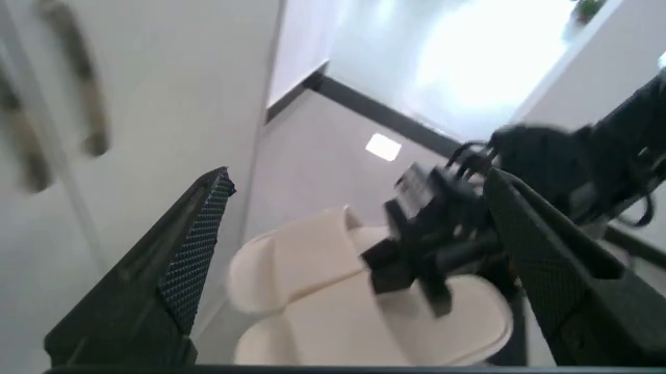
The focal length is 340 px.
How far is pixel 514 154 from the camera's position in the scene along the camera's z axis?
0.236m

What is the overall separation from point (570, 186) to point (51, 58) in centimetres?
31.0

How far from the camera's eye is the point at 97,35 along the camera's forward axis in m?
0.184

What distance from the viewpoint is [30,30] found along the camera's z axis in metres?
0.153

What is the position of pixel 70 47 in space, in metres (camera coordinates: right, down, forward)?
(-0.132, -0.075, 0.173)

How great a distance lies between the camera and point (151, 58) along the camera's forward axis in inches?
8.98

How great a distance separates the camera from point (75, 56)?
0.179 meters

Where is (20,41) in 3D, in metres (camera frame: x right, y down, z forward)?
(-0.137, -0.068, 0.151)

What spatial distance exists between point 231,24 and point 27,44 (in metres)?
0.180

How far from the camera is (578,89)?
1134 millimetres

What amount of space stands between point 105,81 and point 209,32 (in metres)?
0.108

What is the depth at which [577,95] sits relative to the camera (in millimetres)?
1144

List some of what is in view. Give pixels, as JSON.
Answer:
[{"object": "pale floor", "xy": [331, 133]}]

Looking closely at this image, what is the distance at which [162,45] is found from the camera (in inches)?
9.16
